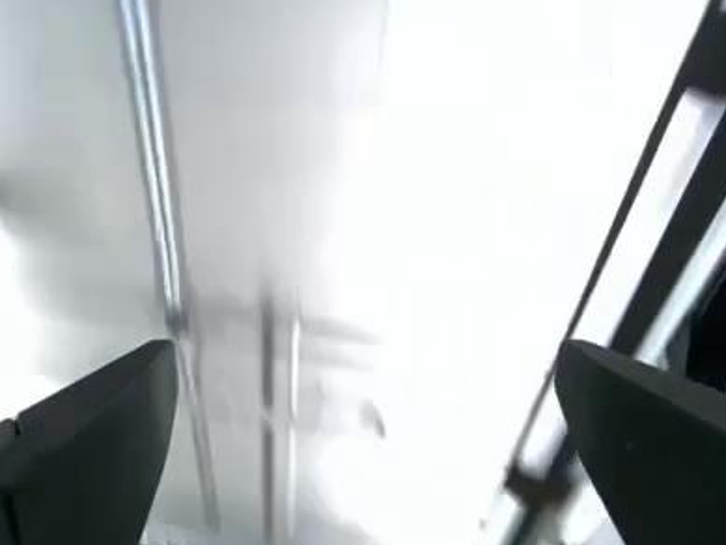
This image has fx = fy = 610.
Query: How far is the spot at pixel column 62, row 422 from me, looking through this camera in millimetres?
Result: 70 mm
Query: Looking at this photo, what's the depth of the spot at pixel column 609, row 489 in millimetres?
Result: 96 mm
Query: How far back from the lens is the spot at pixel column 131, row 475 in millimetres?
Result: 83 mm
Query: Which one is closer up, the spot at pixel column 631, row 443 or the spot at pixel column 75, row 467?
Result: The spot at pixel column 75, row 467
